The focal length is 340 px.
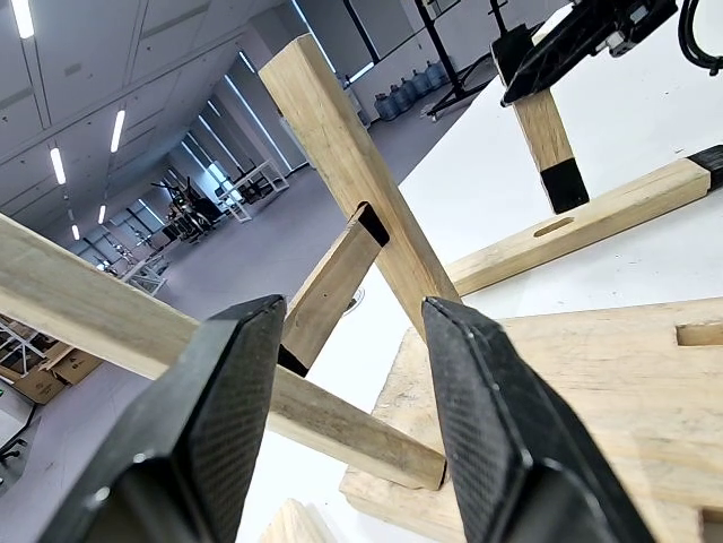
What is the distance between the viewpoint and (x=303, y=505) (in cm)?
25.0

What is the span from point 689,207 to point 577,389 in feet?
0.622

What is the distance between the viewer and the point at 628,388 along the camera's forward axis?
165mm

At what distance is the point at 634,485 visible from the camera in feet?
0.450

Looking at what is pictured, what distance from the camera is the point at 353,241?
0.634 feet

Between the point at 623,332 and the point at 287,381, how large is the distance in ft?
0.592

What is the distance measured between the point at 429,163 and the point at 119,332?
0.676 m

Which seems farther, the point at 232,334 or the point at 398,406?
the point at 398,406

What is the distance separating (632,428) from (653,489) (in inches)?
1.04

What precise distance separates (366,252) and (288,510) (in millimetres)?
177

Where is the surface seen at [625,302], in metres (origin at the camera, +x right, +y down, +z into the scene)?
(0.174, 0.009, 0.226)

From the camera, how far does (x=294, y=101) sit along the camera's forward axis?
0.662ft

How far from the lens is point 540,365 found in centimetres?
20.0

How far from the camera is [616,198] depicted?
10.90 inches

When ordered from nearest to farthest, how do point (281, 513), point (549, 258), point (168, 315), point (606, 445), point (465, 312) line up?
point (465, 312), point (168, 315), point (606, 445), point (281, 513), point (549, 258)

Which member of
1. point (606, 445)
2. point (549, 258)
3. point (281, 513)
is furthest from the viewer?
point (549, 258)

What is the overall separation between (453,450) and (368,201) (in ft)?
0.534

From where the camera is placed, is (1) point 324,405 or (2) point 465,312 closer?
(2) point 465,312

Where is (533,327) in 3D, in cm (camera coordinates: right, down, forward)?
(11.2, 2.5, 22.3)

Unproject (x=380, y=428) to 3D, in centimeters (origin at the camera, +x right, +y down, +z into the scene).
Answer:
(0.9, 6.6, 16.3)

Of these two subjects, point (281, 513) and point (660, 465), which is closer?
point (660, 465)

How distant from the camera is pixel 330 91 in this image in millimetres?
192

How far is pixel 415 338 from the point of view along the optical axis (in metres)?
0.282
